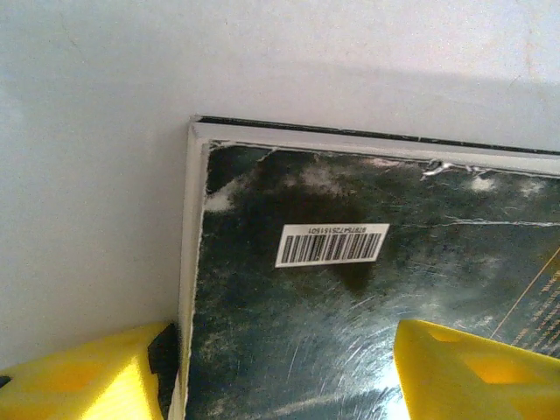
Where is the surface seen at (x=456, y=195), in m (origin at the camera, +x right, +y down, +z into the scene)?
(0.043, -0.003, 0.084)

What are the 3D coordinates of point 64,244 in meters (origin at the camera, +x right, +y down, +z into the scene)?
(-0.046, 0.007, 0.072)

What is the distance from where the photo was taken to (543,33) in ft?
0.38

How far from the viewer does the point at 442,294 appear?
98mm

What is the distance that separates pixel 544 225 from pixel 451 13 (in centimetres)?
6.8

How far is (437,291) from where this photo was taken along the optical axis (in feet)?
0.32

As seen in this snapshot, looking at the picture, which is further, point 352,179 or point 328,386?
point 328,386

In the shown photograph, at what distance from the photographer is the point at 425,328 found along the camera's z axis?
3.26 inches

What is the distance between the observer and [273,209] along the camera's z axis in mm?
68

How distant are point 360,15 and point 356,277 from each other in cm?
6.5

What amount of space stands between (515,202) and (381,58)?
0.176ft

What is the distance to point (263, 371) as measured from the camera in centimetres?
8.7

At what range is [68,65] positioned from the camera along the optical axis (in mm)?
63

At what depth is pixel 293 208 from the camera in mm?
69

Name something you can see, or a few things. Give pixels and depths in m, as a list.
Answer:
- book (350, 306): 0.088 m

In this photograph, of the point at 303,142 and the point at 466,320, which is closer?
the point at 303,142

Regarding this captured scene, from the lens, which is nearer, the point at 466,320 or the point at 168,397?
the point at 168,397
